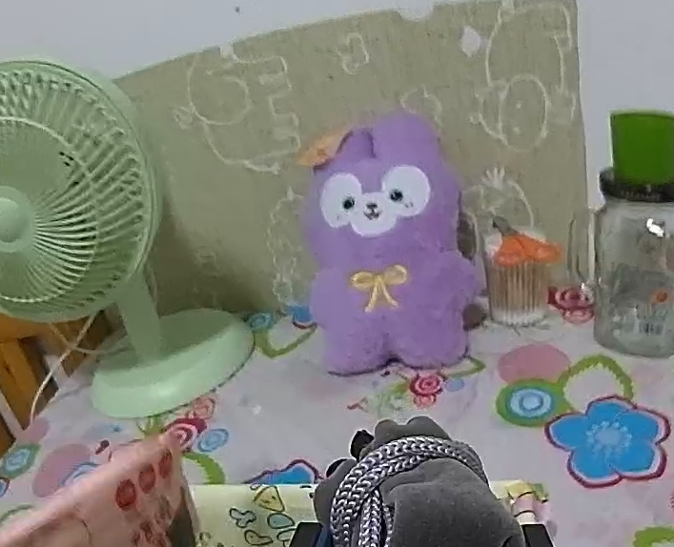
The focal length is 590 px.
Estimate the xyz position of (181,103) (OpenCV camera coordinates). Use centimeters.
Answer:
(-16.2, -17.9, 57.8)

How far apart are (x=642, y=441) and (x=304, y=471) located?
229 mm

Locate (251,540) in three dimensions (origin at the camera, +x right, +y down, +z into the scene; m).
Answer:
(-0.040, 0.114, 0.234)

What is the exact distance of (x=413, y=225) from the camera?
0.466 m

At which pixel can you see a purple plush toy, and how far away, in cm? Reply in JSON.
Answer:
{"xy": [387, 246], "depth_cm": 46.2}

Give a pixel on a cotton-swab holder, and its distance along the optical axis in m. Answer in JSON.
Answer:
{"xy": [520, 284], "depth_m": 0.487}

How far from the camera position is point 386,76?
526 mm

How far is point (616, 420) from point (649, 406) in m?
0.031

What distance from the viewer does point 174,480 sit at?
16.7 cm

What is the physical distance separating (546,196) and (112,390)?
1.475 feet

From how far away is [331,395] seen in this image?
462 millimetres

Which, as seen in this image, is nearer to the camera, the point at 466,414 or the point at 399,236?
the point at 466,414

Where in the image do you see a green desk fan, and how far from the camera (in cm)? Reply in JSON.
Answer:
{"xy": [44, 198], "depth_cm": 38.3}

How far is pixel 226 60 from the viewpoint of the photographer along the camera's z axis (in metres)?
0.551

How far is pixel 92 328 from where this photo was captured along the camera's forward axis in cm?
68.7

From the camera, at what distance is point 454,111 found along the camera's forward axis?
52.5 cm

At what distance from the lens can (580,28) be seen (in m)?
0.465

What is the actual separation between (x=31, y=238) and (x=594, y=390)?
1.409 feet

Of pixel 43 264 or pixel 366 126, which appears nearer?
pixel 43 264
